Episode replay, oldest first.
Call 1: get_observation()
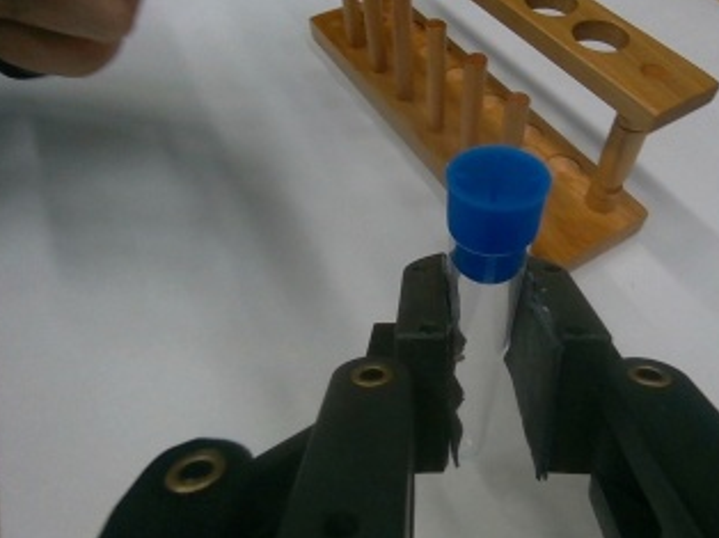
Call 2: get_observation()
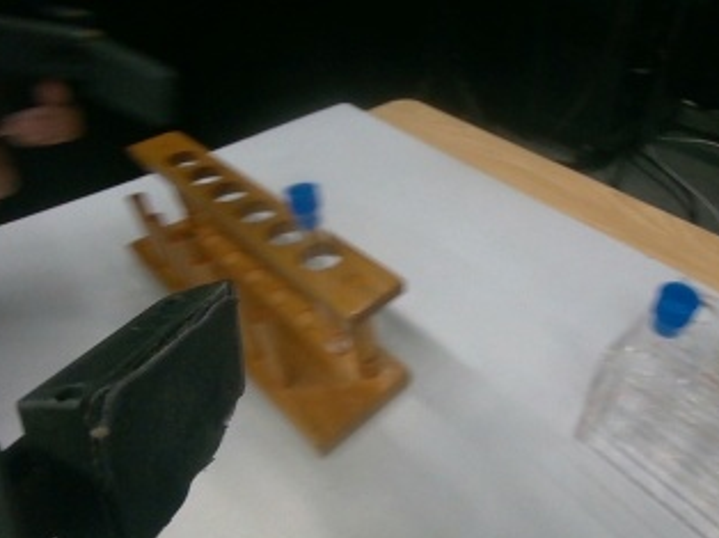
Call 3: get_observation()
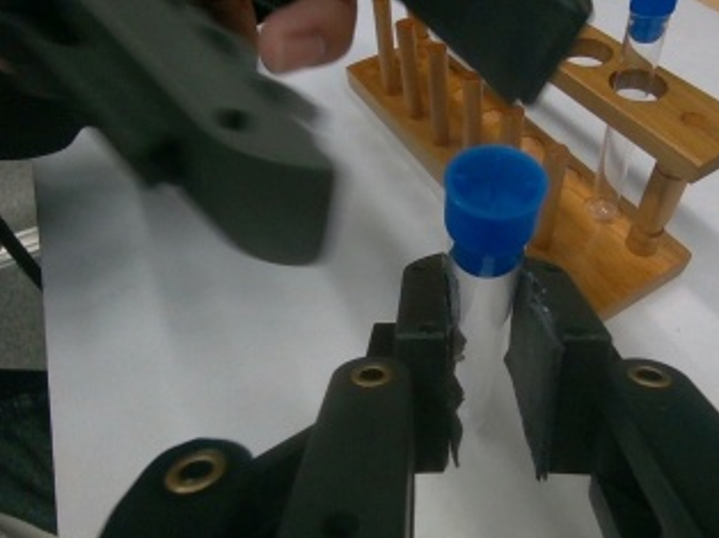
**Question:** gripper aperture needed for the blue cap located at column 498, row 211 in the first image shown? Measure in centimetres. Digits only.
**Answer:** 1.3

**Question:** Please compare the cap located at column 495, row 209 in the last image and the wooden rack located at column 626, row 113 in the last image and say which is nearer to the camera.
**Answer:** cap

